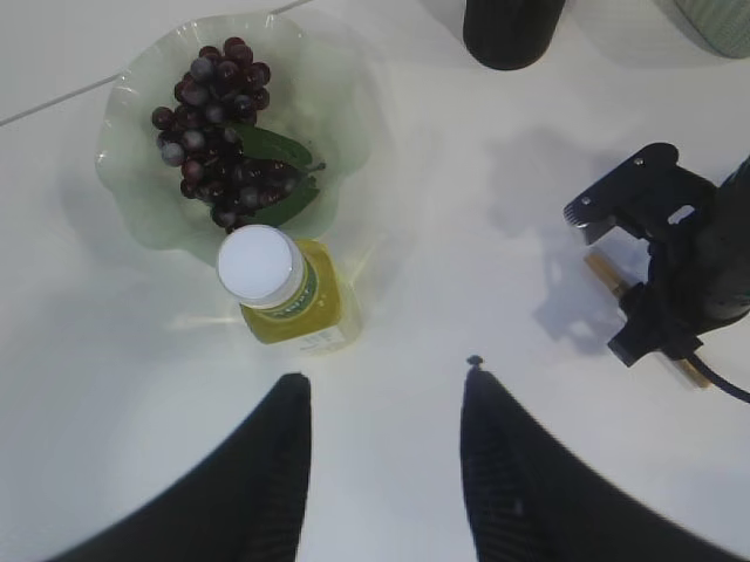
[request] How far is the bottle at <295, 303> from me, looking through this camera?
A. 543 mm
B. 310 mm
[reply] B
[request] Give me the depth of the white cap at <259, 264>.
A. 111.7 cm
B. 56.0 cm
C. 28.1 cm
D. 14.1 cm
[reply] C
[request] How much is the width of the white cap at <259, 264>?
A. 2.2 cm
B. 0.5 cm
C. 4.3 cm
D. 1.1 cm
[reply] C
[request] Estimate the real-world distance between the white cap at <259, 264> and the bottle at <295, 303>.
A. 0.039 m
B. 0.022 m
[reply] A
